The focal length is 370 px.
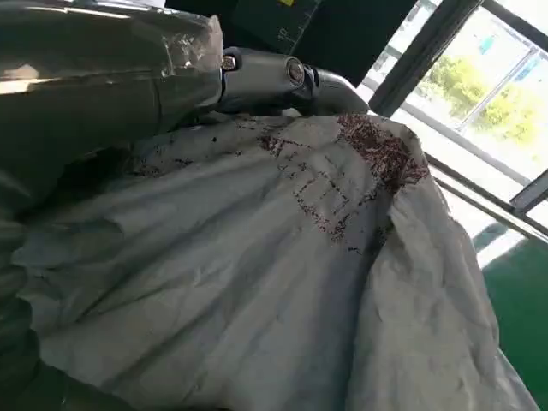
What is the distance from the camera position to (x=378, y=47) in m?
0.251

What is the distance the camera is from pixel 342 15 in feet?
0.799

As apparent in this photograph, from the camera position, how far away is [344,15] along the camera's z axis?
0.798 ft

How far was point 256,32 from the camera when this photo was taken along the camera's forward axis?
261 mm

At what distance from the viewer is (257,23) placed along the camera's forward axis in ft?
0.845

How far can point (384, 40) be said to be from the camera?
0.247 meters

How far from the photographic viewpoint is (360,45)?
0.252 m

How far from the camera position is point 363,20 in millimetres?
242
